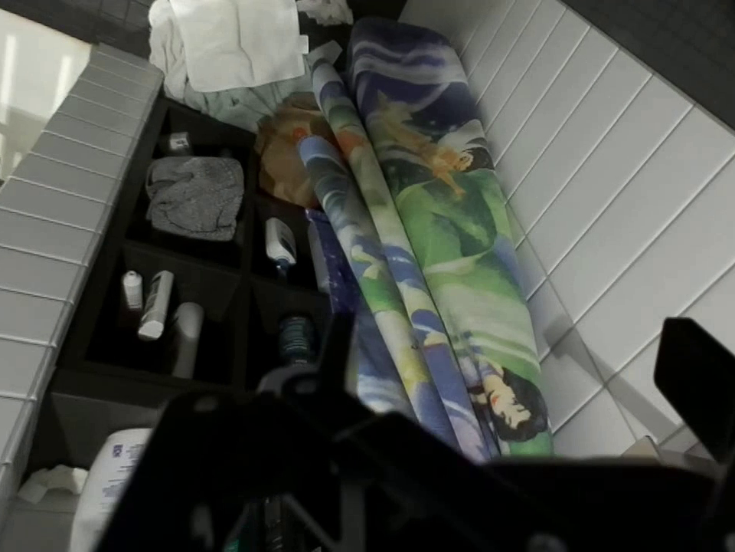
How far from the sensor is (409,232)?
0.678 metres

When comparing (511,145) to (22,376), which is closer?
(22,376)

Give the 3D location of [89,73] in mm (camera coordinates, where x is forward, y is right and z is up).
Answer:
(1226, -579, 424)

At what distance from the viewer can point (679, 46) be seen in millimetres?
1539

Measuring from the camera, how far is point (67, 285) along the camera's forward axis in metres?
0.782

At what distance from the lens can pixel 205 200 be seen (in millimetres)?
1092

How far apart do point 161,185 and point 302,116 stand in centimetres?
33.7

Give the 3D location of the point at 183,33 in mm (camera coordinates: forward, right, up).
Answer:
(1299, -412, 546)

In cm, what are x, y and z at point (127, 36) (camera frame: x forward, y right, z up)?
(135.7, -55.7, 55.9)

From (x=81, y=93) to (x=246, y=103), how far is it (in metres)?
0.352

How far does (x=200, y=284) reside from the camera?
989mm

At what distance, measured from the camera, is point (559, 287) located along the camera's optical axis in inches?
23.26

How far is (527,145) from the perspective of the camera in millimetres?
723

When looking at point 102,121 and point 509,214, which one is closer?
point 509,214

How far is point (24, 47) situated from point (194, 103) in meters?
0.400

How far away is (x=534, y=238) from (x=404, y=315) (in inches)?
7.40

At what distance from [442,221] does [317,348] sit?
0.425m

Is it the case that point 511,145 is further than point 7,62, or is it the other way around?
point 7,62

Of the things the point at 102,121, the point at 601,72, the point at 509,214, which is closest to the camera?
the point at 601,72

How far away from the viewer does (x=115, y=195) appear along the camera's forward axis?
96.5cm

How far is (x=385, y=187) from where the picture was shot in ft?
2.434

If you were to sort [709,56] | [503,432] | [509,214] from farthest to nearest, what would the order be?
[709,56]
[509,214]
[503,432]

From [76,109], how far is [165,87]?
0.286 m
